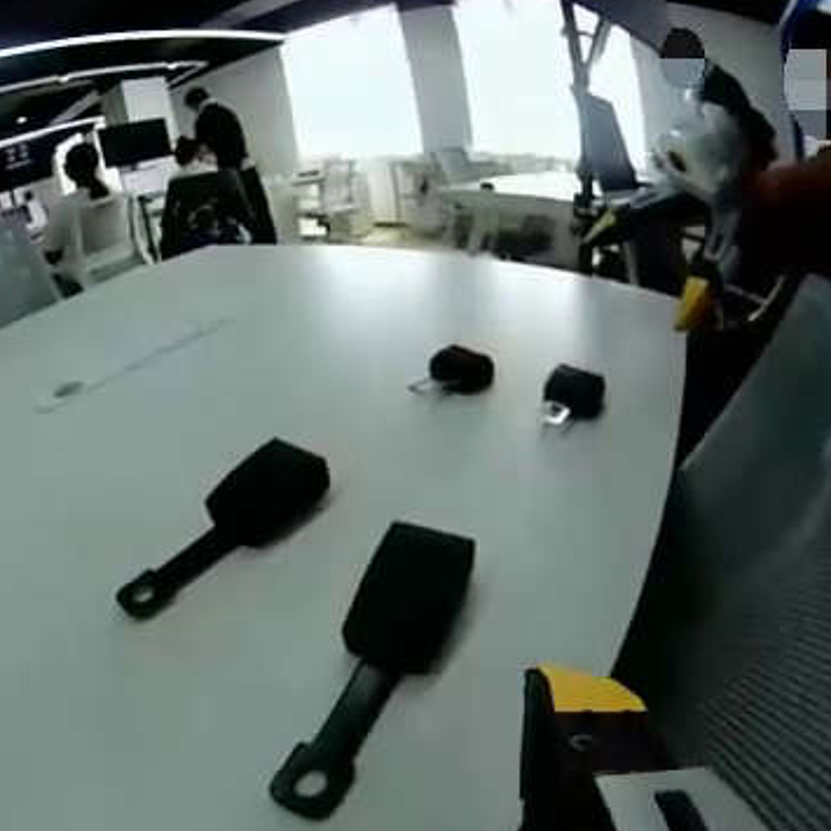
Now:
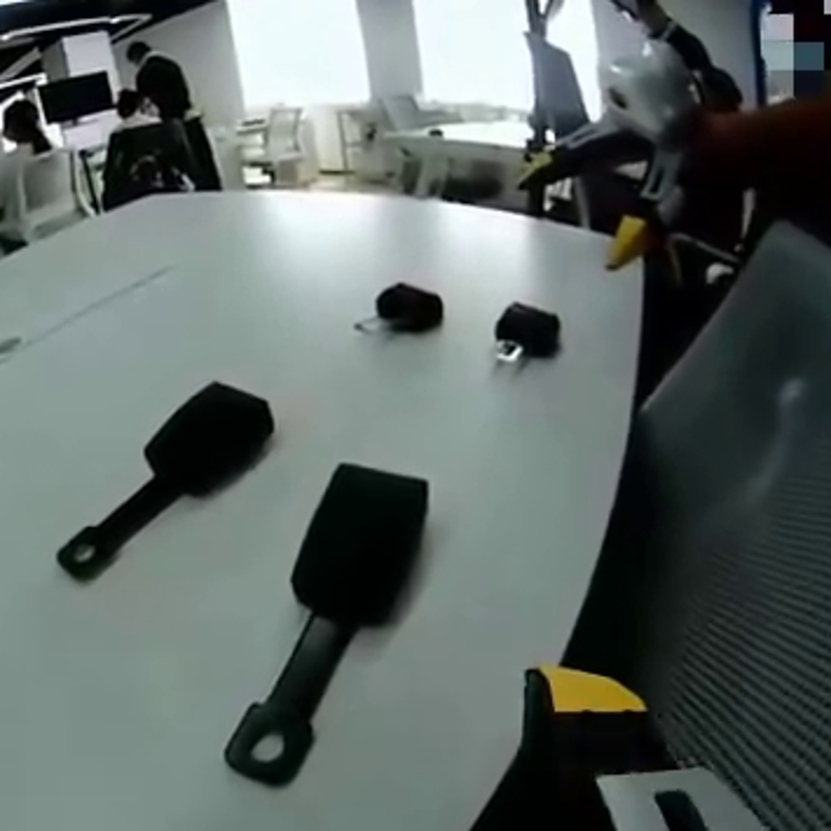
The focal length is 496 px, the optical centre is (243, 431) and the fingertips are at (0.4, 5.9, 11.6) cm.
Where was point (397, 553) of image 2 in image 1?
[443, 607]
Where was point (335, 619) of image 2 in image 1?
[382, 667]
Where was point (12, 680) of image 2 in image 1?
[61, 711]
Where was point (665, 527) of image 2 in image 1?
[703, 582]
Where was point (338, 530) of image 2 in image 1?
[388, 585]
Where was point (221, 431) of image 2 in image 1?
[279, 487]
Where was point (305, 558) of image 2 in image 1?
[356, 611]
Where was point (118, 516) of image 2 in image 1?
[177, 562]
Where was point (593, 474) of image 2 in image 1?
[631, 531]
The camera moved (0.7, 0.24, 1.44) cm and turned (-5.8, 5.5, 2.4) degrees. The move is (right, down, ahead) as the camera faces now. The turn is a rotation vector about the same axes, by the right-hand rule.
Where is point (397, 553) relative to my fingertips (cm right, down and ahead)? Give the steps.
In image 1: (443, 607)
Lens distortion: too large to triangulate
Depth ~ 20.8 cm
Right of the camera ~ 6.8 cm
Down from the camera ~ 5.4 cm
Offset = (right, down, depth) - fingertips = (6.8, 5.4, 20.8) - (0.4, 5.9, 11.6) = (6.4, -0.5, 9.2) cm
Between the fingers? no
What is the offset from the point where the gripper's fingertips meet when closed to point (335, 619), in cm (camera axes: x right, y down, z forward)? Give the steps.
In image 1: (382, 667)
Lens distortion: too large to triangulate
Depth ~ 20.8 cm
Right of the camera ~ 4.1 cm
Down from the camera ~ 8.4 cm
Offset = (right, down, depth) - fingertips = (4.1, 8.4, 20.8) - (0.4, 5.9, 11.6) = (3.7, 2.5, 9.2) cm
Between the fingers? no
